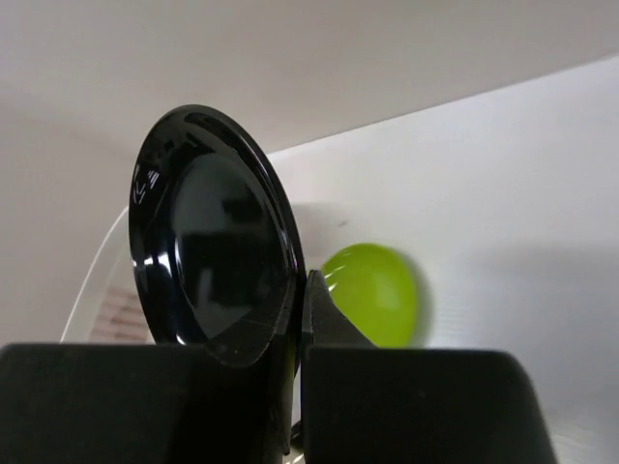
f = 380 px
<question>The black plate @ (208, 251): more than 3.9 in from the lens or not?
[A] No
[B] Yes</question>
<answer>B</answer>
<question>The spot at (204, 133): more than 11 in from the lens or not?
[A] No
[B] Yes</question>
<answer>A</answer>
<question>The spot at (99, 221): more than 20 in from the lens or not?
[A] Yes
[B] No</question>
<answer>A</answer>
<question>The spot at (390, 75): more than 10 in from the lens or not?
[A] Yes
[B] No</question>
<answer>A</answer>
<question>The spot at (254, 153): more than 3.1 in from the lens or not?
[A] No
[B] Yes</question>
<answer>B</answer>
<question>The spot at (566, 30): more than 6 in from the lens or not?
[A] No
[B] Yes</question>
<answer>B</answer>
